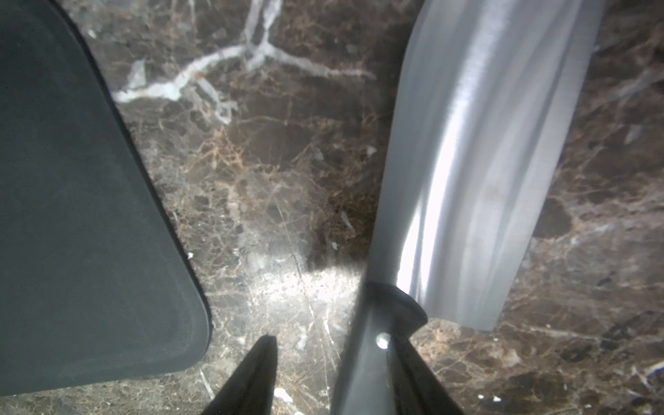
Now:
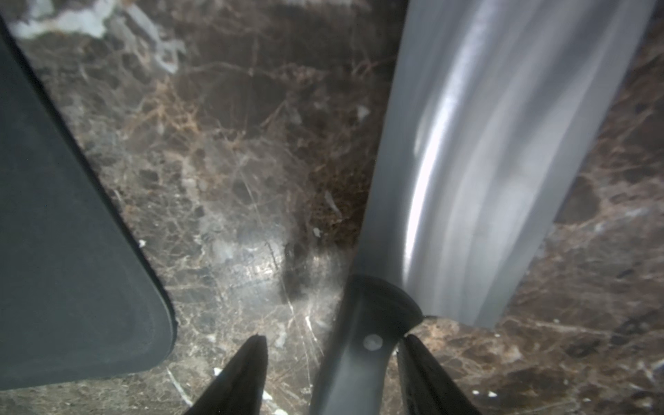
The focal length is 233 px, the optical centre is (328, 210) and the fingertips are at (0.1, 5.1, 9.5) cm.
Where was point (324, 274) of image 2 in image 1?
[340, 281]
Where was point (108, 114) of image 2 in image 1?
[175, 154]
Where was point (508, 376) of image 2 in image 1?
[510, 380]
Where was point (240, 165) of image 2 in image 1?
[274, 191]
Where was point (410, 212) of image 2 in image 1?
[412, 228]
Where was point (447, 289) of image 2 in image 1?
[447, 294]
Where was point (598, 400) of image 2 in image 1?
[599, 407]
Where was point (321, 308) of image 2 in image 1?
[337, 312]
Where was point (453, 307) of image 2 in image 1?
[454, 311]
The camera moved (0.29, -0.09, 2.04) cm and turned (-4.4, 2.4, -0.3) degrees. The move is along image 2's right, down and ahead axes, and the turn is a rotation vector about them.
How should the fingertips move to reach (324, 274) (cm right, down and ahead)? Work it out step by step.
Same point in image 1: (340, 281)
Lens distortion: small, but non-square pixels can throw off triangulation
Depth ≈ 10.4 cm
Right of the camera ≈ -0.2 cm
Down from the camera ≈ 2.6 cm
Offset = (right, down, depth) − fingertips = (-0.2, 2.6, 10.4) − (0.1, 5.1, 9.5) = (-0.3, -2.5, 0.9) cm
Is that point where the fingertips would close? no
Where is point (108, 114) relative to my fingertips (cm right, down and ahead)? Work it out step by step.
Same point in image 1: (175, 154)
Lens distortion: small
With the camera's turn undone = (175, 154) rotated by (4.4, -2.4, 0.3) degrees = (157, 132)
Parallax in x = 157 − 108 = 49 px
Pixels from centre = 157 − 328 = -171 px
Depth = (focal length × move right − pixels from centre × move ahead) / parallax = (233 × 0.29 − (-171) × 2.04) / 49 = (67.57 − (-348.84)) / 49 = 416.41 / 49 = 8.5 cm
Right of the camera ≈ -8.1 cm
Down from the camera ≈ -3.3 cm
Offset = (right, down, depth) − fingertips = (-8.1, -3.3, 8.5) − (0.1, 5.1, 9.5) = (-8.2, -8.4, -1.0) cm
Is that point where the fingertips would close? no
